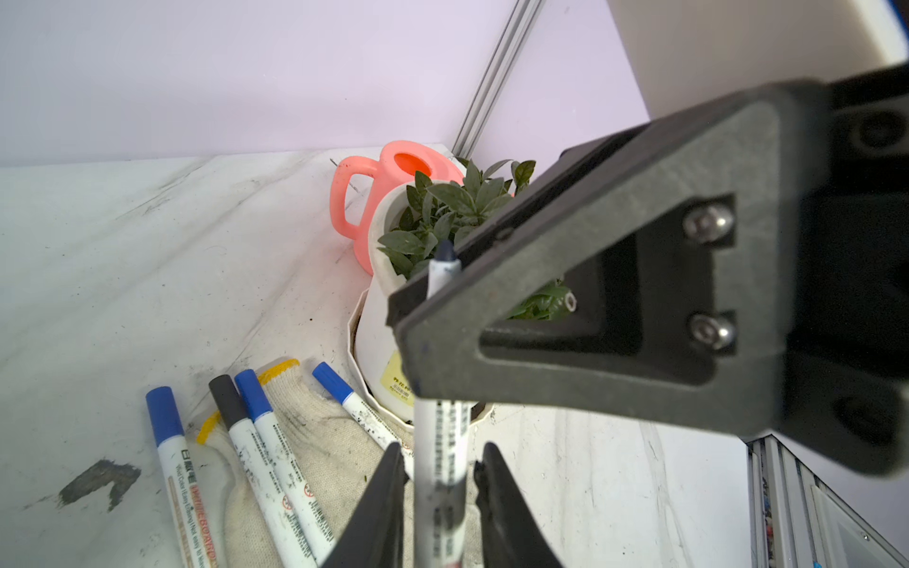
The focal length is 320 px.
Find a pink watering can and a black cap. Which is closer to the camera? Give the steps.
Pink watering can: at (405, 158), depth ≈ 32.8 cm
Black cap: at (228, 401), depth ≈ 21.6 cm
Compare the depths: 21.6 < 32.8
Answer: black cap
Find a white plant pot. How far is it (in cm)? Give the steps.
Location: (370, 344)
Endpoints: (375, 210), (382, 414)
Size in the image = √((382 − 375)² + (414 − 210)²) = 204 px
True size ≈ 15.3 cm
Distance from the camera = focal length × true size ÷ size in the image = 320 × 15.3 ÷ 204 = 24.0 cm
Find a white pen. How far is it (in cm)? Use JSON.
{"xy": [440, 417], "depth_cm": 7.3}
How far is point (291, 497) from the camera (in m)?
0.203
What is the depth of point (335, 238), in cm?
37.7
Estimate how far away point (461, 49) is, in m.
0.521
